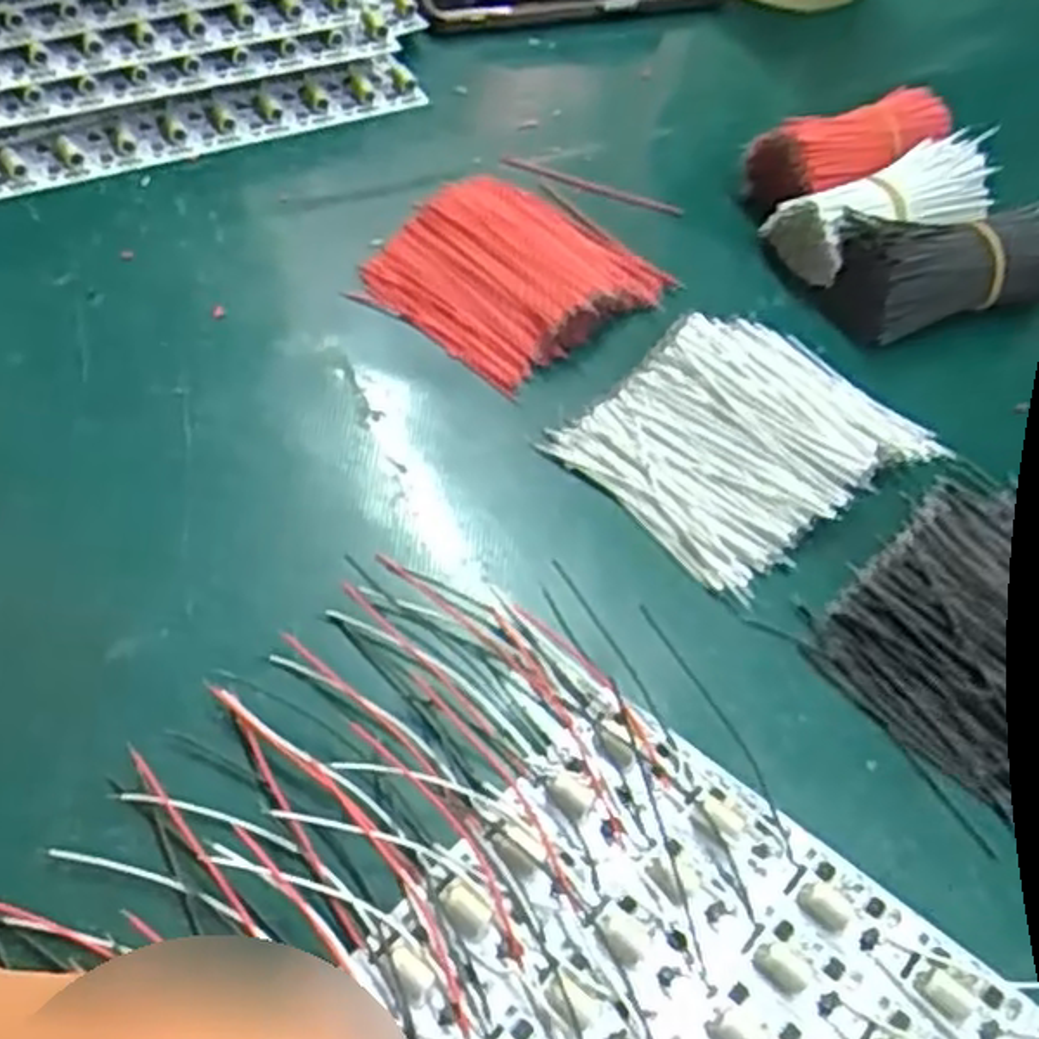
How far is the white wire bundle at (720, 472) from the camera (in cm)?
38.5
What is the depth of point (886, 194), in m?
0.433
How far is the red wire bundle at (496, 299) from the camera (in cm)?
43.1
